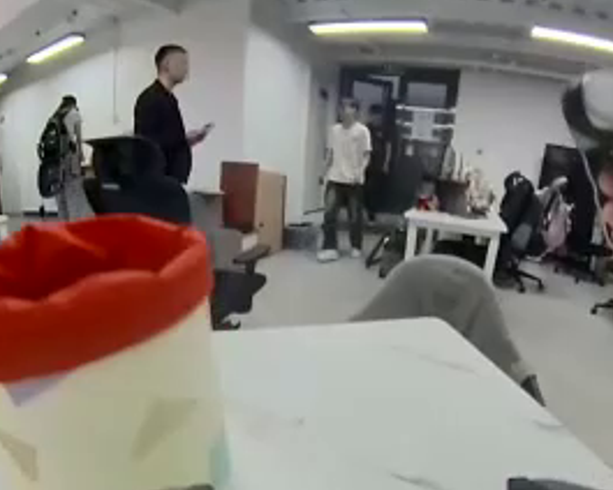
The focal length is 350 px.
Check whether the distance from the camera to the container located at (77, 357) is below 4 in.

no

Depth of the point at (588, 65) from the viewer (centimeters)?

340.0 cm

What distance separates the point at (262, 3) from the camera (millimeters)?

3387 mm

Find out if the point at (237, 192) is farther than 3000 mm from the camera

yes

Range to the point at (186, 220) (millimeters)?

1202 mm

